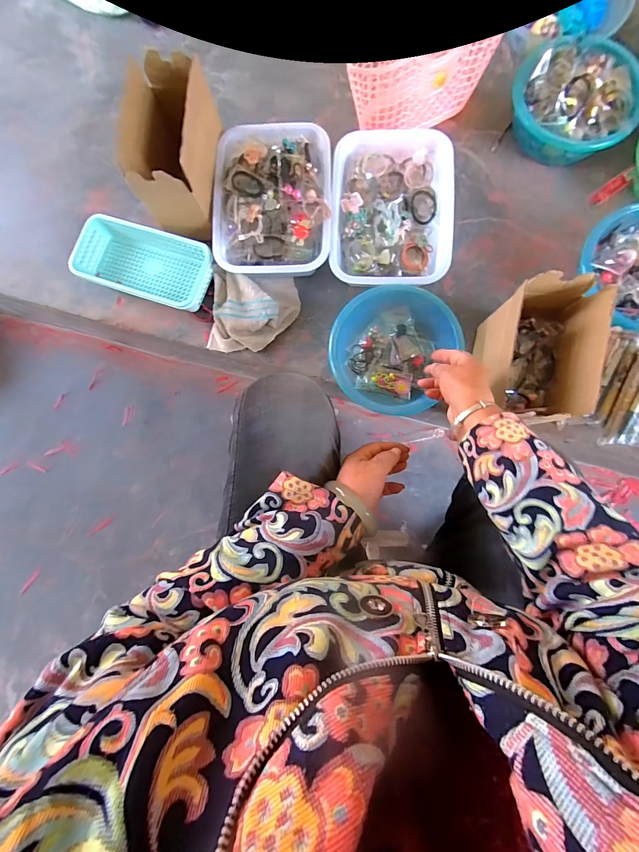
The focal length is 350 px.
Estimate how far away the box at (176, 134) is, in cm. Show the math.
Endpoints: (180, 53), (160, 228)
Actual size ≈ 31.7 cm
Size in the image = √((180 − 160)² + (228 − 53)²) = 176 px
Distance = focal length × actual size / size in the image = 350 × 31.7 / 176 = 63.0 cm
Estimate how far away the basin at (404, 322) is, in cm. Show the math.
Endpoints: (327, 347), (464, 347)
Actual size ≈ 24.8 cm
Size in the image = 464 − 327 = 137 px
Distance = focal length × actual size / size in the image = 350 × 24.8 / 137 = 63.4 cm
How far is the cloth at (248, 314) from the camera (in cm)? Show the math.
Endpoints: (212, 308), (300, 308)
Actual size ≈ 16.9 cm
Size in the image = 300 − 212 = 88 px
Distance = focal length × actual size / size in the image = 350 × 16.9 / 88 = 67.2 cm
